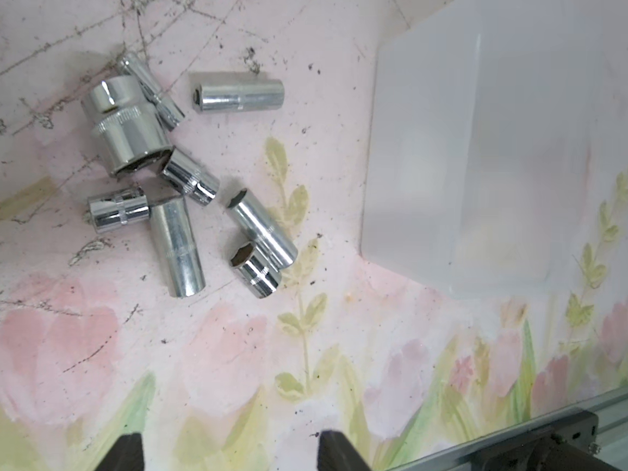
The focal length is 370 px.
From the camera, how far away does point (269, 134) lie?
0.21 metres

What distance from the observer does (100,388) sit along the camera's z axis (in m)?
0.17

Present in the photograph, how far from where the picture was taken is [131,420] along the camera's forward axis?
179 millimetres

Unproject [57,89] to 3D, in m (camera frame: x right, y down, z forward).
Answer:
(-0.115, -0.062, 0.145)

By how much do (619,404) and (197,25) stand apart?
2.033 ft

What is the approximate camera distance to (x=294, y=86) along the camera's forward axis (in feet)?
0.72

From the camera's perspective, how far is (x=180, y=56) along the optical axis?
178 millimetres

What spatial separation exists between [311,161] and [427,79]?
0.07m

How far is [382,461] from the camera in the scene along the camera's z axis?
0.30 meters

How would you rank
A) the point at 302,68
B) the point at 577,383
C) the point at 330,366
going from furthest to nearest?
the point at 577,383 → the point at 330,366 → the point at 302,68

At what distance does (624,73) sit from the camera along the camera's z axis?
44.0cm

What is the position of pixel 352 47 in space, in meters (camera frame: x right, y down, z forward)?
(0.020, -0.109, 0.241)

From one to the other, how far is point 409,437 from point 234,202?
0.24 m

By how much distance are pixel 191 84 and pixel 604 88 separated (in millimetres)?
410

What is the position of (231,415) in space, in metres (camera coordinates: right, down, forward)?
(-0.051, 0.104, 0.216)

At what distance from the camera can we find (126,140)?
138 millimetres

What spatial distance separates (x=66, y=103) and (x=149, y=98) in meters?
0.04

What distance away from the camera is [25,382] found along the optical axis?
14.6 cm

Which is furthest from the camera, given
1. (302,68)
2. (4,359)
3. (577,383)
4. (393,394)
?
(577,383)

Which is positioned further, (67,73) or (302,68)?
(302,68)

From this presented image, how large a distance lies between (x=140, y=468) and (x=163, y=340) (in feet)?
0.36

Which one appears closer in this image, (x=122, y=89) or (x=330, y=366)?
(x=122, y=89)

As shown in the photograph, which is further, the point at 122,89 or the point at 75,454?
the point at 75,454
